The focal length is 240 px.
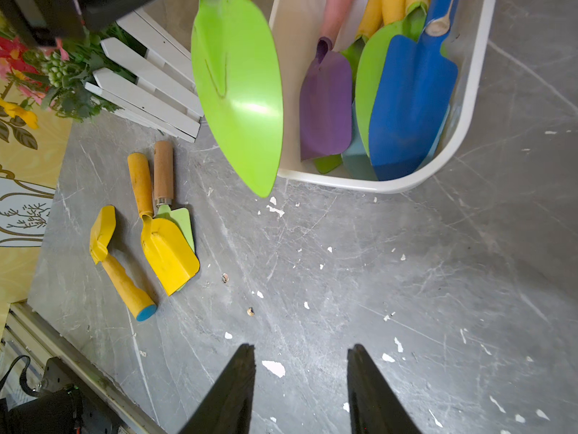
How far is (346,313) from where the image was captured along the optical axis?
22.0 cm

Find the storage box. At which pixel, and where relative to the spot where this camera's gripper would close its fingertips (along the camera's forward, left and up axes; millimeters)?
(374, 184), offset (64, -53, 71)

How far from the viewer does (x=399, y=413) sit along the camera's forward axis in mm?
62

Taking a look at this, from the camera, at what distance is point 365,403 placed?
0.069 m

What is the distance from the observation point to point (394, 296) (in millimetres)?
204

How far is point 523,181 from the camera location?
0.175m

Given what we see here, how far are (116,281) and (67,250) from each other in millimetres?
214

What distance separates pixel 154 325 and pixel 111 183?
239 mm

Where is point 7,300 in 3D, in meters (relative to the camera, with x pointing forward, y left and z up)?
(0.535, 0.599, -0.164)

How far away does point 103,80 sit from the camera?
0.779ft

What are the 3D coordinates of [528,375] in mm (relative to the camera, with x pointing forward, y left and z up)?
(161, -164, -101)

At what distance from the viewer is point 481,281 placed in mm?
179

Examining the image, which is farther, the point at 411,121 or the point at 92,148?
the point at 92,148

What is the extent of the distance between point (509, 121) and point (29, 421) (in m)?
0.610

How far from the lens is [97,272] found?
0.404 m

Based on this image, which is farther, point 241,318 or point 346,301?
point 241,318

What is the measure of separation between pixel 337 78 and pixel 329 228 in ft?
0.403

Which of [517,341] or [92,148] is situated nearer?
[517,341]
